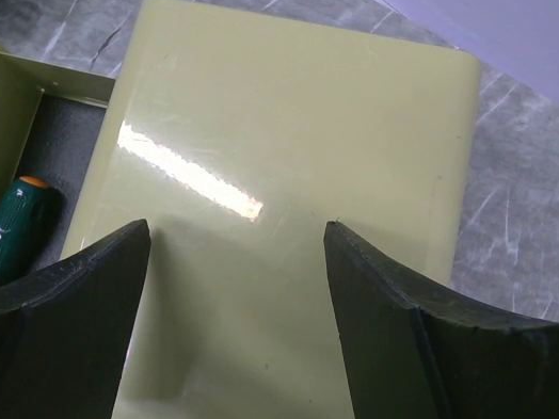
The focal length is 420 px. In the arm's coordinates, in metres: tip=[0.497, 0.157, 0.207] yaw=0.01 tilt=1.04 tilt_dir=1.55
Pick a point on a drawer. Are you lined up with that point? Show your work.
Drawer: pixel (4, 96)
Spot straight below the gripper: (234, 232)
Error right in the picture ≈ -0.136 m
Error up in the picture ≈ 0.082 m
Picture right, in the arm's axes = (cos(yaw), sin(yaw)) = (cos(0.01), sin(0.01)) = (1.000, 0.010)
Picture up, in the arm's axes = (-sin(yaw), cos(yaw)) = (-0.010, 1.000)
Move = error right · picture right + error up · picture up = -0.136 · (1.000, 0.010) + 0.082 · (-0.010, 1.000) = (-0.137, 0.081) m
Target = tip + move = (0.497, 0.157) + (-0.137, 0.081) = (0.360, 0.238) m
Length of the move = √((-0.137)² + 0.081²) = 0.159 m
Lined up (within 0.02 m)? 0.159 ≥ 0.02, so no
